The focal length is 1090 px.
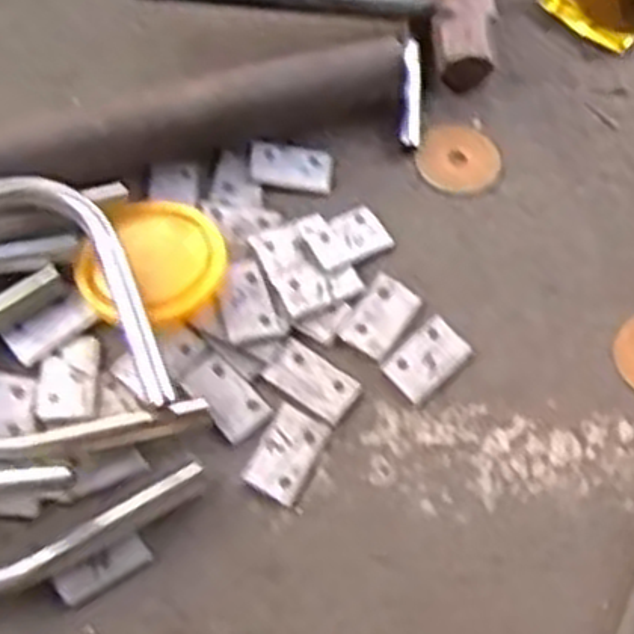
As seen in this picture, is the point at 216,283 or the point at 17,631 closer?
the point at 17,631

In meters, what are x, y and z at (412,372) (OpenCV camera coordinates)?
(0.075, 0.043, 0.860)

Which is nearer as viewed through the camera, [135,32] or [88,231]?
[88,231]

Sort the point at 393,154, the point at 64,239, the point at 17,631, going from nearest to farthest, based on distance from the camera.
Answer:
the point at 17,631, the point at 64,239, the point at 393,154

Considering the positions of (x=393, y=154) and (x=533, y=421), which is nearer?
(x=533, y=421)

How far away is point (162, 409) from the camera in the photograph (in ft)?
2.638

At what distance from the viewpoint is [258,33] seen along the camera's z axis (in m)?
0.953

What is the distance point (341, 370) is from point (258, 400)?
0.238ft

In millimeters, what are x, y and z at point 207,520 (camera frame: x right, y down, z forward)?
(-80, 148, 798)

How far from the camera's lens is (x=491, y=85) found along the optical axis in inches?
39.31

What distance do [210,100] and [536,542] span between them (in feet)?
1.472

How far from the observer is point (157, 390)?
0.792m

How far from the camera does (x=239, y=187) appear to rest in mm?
922

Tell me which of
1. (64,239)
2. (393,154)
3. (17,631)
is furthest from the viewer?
(393,154)

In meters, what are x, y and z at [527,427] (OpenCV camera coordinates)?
(0.163, 0.086, 0.854)

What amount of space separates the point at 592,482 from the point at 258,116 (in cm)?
41.0

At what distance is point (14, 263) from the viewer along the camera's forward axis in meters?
0.840

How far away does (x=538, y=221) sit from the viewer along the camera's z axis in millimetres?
944

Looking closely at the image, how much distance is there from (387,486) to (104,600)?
0.220 m

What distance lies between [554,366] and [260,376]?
23.9 centimetres

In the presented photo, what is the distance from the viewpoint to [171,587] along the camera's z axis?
2.546ft

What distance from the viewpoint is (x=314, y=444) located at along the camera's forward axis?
82.9 centimetres

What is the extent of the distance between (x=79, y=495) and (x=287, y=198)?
0.305m
